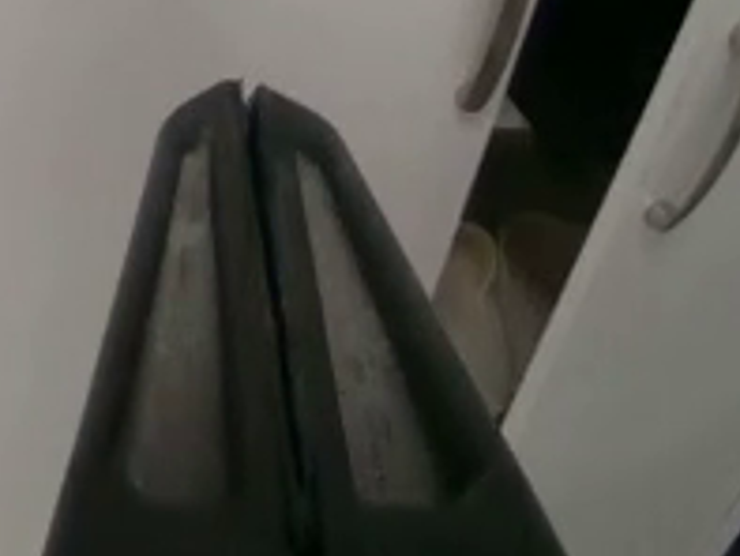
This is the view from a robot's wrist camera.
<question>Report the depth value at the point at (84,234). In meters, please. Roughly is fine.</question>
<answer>0.47</answer>
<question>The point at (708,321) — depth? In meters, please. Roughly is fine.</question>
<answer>0.57</answer>
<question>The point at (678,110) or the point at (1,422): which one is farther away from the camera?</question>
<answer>point at (1,422)</answer>
